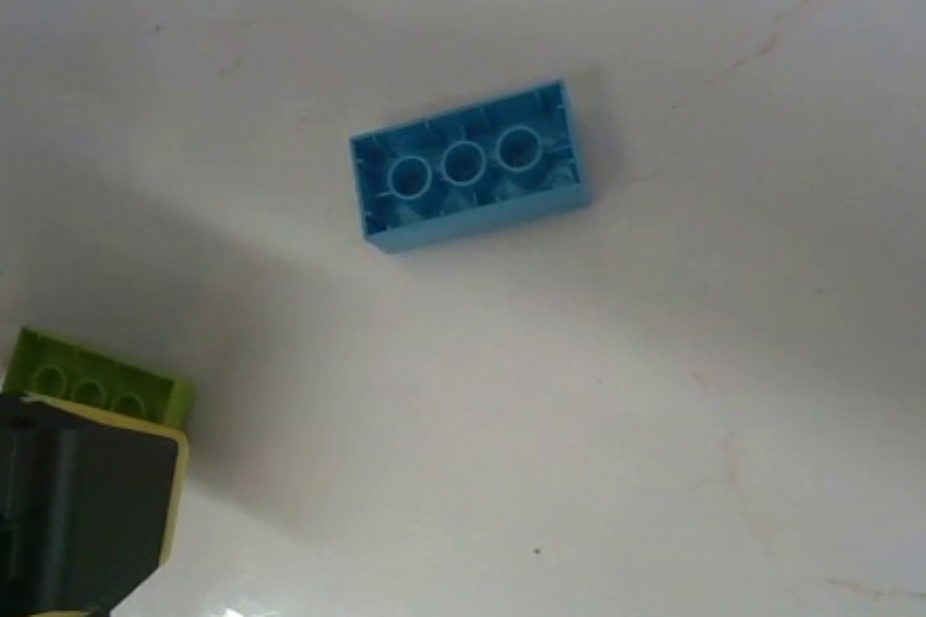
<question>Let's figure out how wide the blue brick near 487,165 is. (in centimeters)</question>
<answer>approx. 3.5 cm</answer>
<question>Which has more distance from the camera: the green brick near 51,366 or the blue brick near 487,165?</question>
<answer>the green brick</answer>
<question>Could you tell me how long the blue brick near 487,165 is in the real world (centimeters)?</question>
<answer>approx. 6.3 cm</answer>
